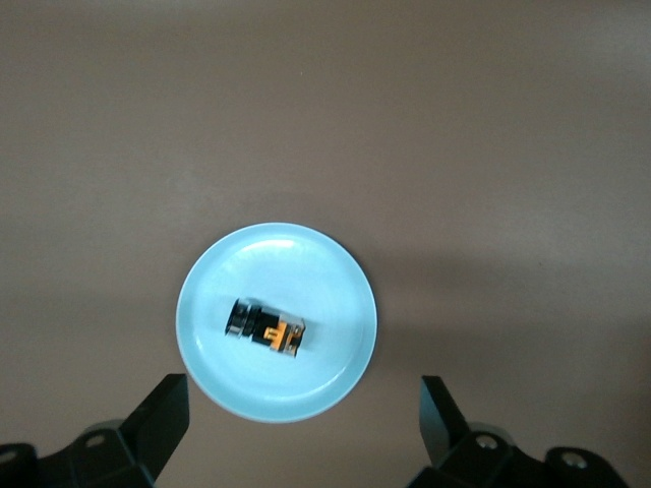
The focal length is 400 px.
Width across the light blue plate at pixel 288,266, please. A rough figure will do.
187 mm
